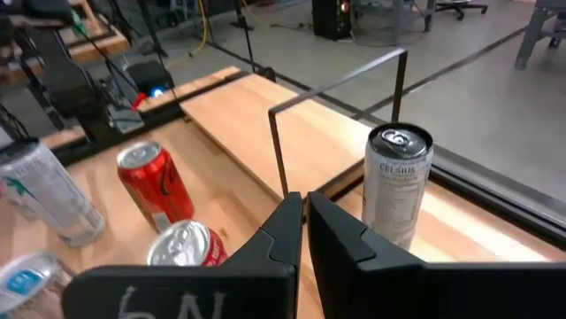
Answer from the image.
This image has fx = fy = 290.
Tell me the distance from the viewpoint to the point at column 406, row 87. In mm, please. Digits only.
2331
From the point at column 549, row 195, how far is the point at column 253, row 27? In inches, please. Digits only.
161.1
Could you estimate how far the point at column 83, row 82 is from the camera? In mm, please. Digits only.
520
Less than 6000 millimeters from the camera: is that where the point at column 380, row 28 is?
yes
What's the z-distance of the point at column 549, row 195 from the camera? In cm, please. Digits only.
133.7
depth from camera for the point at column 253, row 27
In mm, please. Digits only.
4380
